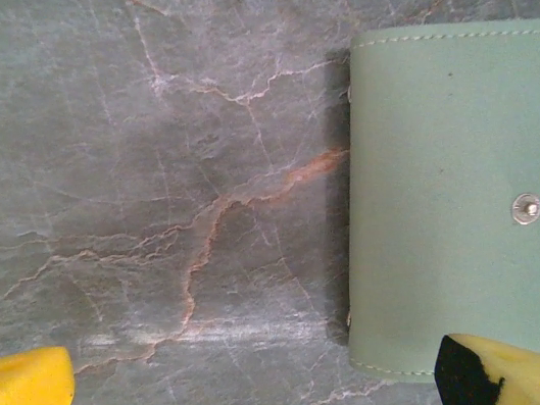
Measured in 3D, the distance from the point at (471, 91) to the small metal snap located at (526, 207) is 3.8 centimetres.
Measured in 3D, the distance from the point at (82, 122) to the point at (126, 88) is 1.6 centimetres.
Measured in 3D, the distance from the point at (133, 103) to the point at (167, 310) is 6.6 centimetres.
Measured in 3D, the distance from the point at (435, 311) to the point at (437, 333) is 0.7 centimetres.
The small metal snap located at (526, 207) sits 11.9 centimetres from the camera.
The depth of the point at (471, 91) is 11.2 centimetres.
The point at (126, 88) lies at roughly 11.7 centimetres from the camera.
